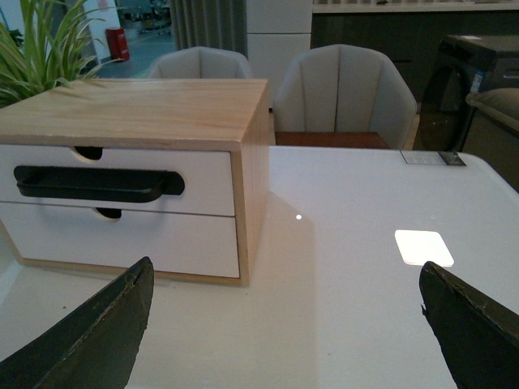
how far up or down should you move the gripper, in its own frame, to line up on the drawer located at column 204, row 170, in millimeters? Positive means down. 76
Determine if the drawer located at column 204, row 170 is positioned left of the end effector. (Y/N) Y
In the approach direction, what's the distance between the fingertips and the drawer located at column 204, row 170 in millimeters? 233
